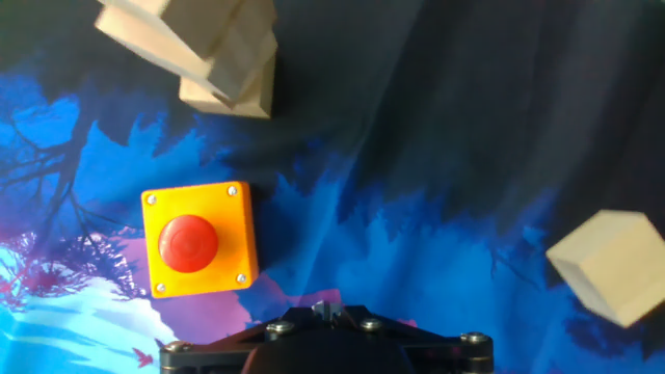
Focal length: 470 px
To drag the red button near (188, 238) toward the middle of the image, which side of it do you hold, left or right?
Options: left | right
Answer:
right
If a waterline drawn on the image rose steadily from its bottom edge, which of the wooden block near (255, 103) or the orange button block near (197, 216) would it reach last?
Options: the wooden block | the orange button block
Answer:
the wooden block
